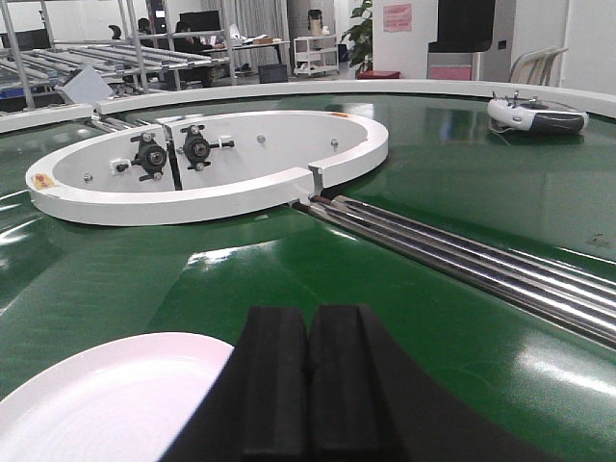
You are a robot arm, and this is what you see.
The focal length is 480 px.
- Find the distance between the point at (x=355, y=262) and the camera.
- 19.8 inches.
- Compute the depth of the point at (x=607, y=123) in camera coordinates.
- 37.7 inches.
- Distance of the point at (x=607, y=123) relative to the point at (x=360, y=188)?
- 23.1 inches.
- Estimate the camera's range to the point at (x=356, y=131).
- 38.1 inches.
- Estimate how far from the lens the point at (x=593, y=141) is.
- 33.6 inches.
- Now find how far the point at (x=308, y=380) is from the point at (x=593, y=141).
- 36.8 inches.
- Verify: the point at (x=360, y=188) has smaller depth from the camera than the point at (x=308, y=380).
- No.
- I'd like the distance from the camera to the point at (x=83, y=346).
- 15.9 inches.
